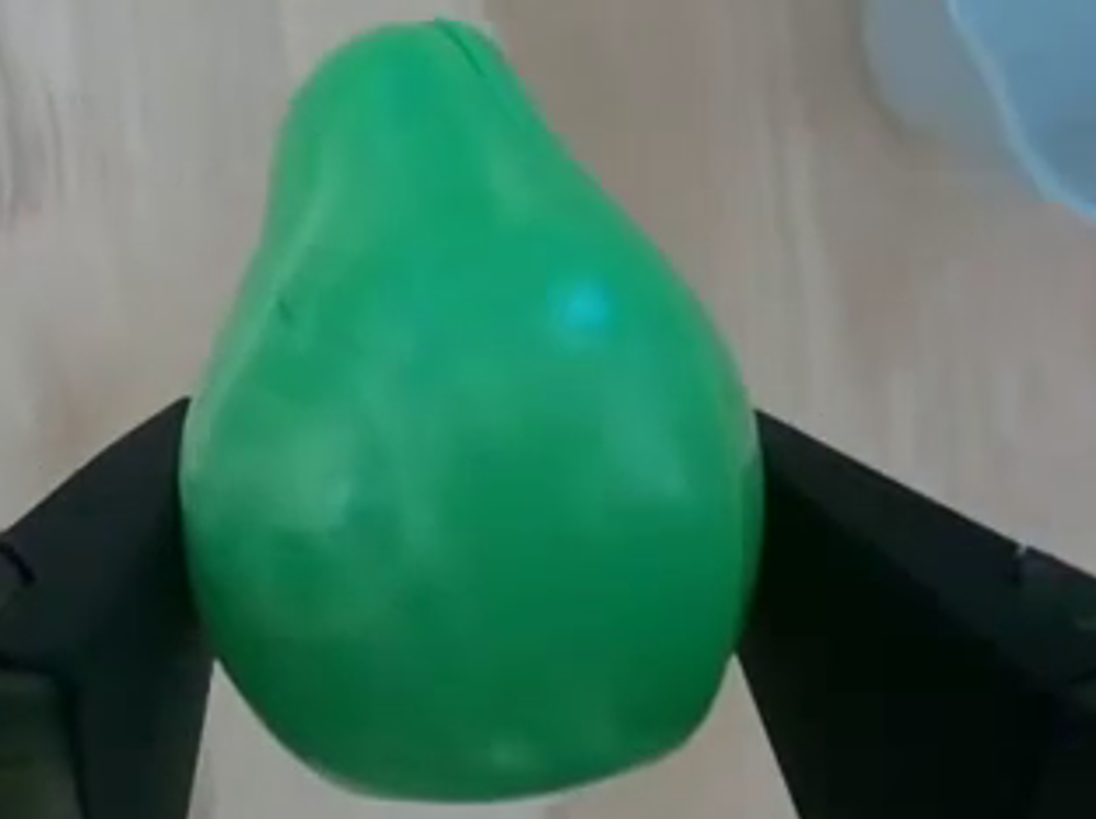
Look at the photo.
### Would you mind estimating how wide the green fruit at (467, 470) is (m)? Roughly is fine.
It measures about 0.04 m.

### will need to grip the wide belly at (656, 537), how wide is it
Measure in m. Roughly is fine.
roughly 0.04 m

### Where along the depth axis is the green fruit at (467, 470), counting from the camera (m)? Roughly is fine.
Approximately 0.07 m.

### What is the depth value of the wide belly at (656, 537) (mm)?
Depth: 76 mm.

